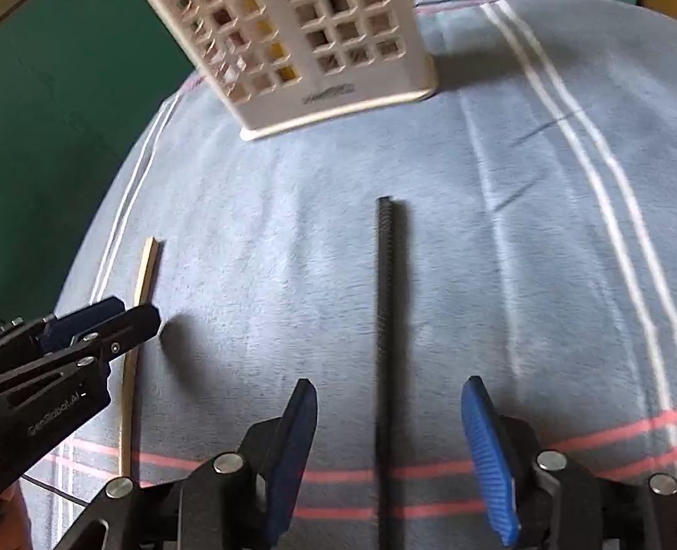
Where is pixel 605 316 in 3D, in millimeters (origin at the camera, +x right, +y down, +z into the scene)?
(100, 15, 122)

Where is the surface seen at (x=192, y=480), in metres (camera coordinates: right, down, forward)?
(-0.032, 0.042, 0.070)

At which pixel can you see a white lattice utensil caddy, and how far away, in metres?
(335, 88), 0.220 metres

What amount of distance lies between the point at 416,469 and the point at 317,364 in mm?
58

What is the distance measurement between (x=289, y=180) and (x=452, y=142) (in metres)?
0.09

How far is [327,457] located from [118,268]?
7.86 inches

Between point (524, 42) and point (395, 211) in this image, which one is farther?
point (524, 42)

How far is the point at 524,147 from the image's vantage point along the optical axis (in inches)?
6.84

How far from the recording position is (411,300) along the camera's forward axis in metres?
0.16

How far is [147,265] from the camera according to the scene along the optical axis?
0.23 metres

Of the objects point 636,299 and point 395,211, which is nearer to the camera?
point 636,299

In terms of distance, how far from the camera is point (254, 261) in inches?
7.82

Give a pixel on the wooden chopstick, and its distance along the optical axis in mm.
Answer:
(146, 272), 224 mm

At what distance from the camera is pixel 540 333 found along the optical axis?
0.425ft

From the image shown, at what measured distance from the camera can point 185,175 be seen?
0.27m

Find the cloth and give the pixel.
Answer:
(524, 259)

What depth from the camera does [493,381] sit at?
12.8cm

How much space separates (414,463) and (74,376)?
0.410ft

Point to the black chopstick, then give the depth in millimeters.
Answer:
(383,291), 163 millimeters

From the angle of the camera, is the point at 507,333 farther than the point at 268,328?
No

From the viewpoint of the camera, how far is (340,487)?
0.419 ft
